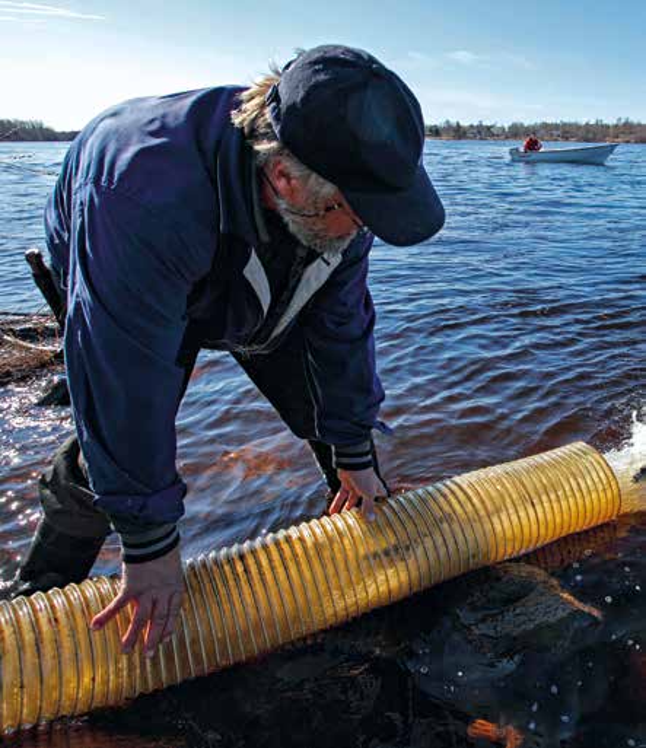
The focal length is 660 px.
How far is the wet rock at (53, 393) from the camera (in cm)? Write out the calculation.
Edges: (36, 404), (70, 404)
Actual size: about 15.5 cm
Size in pixels = 70 - 36 = 34 px
Depth = focal length * actual size / size in pixels = 660 * 15.5 / 34 = 300.9 cm
